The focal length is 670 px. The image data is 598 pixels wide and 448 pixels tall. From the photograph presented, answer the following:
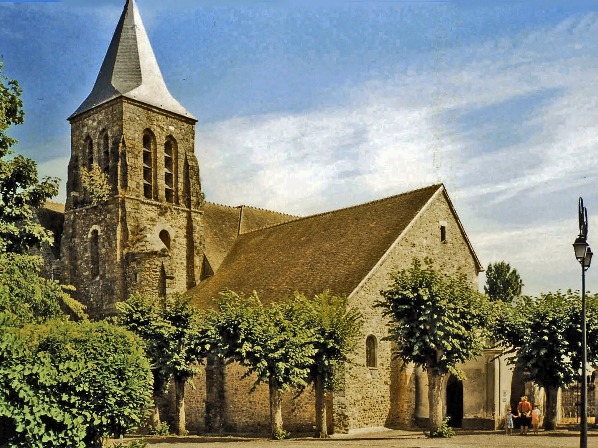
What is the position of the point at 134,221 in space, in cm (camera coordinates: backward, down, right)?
(-3490, -12, -850)

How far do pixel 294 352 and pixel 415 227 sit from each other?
29.4 feet

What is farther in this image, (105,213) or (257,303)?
(105,213)

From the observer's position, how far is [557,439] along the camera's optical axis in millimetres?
21501

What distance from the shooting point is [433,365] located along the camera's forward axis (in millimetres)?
23487

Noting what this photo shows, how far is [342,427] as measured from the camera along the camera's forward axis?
24538mm

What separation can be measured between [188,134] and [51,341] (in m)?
24.4

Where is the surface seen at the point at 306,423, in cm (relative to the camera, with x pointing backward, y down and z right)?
(-2567, 759, 28)

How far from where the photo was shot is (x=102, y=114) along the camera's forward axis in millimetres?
36677

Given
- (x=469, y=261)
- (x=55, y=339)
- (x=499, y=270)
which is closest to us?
(x=55, y=339)

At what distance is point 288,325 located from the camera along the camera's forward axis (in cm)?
2300

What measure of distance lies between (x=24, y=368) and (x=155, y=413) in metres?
13.0

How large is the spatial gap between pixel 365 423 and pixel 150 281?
13.7m

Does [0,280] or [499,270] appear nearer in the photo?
[0,280]

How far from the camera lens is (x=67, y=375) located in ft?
49.9

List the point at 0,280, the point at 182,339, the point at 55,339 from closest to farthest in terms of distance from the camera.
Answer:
the point at 55,339 → the point at 0,280 → the point at 182,339

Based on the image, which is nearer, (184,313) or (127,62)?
(184,313)

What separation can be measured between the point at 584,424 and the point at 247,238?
23.9 m

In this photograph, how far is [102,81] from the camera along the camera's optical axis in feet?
124

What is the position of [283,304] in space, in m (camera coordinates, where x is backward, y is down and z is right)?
(-24.29, 2.91, -0.55)

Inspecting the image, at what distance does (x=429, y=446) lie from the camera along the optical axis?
64.1 feet

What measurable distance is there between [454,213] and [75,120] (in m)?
22.0

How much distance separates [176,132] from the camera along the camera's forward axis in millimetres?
38223
